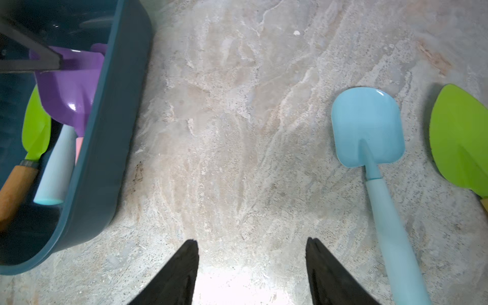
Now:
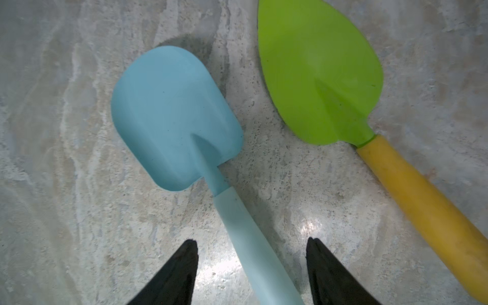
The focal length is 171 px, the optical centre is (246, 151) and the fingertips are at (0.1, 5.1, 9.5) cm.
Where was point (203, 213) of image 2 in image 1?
[349, 189]
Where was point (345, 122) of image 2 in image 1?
[475, 178]
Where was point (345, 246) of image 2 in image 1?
[453, 267]
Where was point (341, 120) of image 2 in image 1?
[474, 175]
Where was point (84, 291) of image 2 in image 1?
[247, 198]
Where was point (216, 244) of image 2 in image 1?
[351, 214]
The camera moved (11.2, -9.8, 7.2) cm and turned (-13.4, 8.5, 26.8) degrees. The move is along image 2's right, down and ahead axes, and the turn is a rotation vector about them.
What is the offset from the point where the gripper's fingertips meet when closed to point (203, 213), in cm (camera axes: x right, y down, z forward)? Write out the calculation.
Match in image 1: (349, 189)
Lens distortion: small
Corrected for the turn = (349, 189) rotated by (13.4, -8.5, -26.8) degrees = (315, 107)
Shift in x = 315 - 203 = 112 px
Pixels from centre = 315 - 246 = 69 px
Depth = (focal length * move right - pixels from centre * move ahead) / shift = (171 * 11.2 - 69 * 7.2) / 112 = (1915.2 - 496.8) / 112 = 1418.4 / 112 = 12.7 cm
Right of the camera: about -3.2 cm
Down from the camera: about 4.3 cm
From the fingertips = (right, down, depth) - fingertips = (-3.2, 4.3, 12.7) - (0.1, 5.1, 9.5) = (-3.3, -0.8, 3.2) cm
Between the fingers? no
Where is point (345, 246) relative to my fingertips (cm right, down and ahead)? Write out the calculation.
Match in image 1: (453, 267)
Lens distortion: small
Corrected for the turn = (453, 267) rotated by (13.4, -8.5, -26.8) degrees = (406, 129)
Shift in y = 129 - 246 = -117 px
Pixels from centre = 129 - 151 = -22 px
Depth = (focal length * move down - pixels from centre * move ahead) / shift = (171 * (-9.8) - (-22) * 7.2) / (-117) = (-1675.8 - (-158.4)) / (-117) = -1517.4 / (-117) = 13.0 cm
Right of the camera: about 7.5 cm
Down from the camera: about 6.7 cm
From the fingertips = (right, down, depth) - fingertips = (7.5, 6.7, 13.0) - (0.1, 5.1, 9.5) = (7.4, 1.6, 3.5) cm
Between the fingers? no
